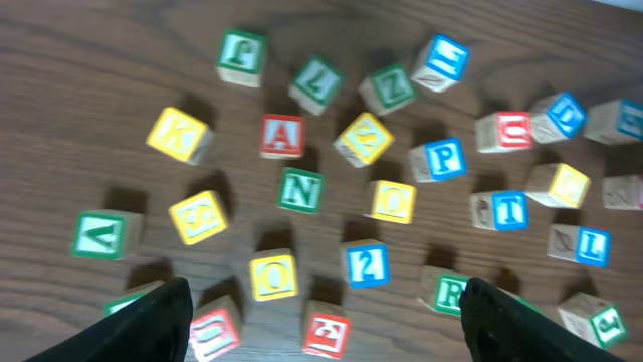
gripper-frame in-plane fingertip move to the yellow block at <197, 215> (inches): 3.5 left; 1.9 down
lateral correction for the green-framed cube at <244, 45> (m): 0.058 left
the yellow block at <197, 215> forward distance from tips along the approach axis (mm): 123
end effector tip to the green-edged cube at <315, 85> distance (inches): 7.2
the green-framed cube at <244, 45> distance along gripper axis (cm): 18.7
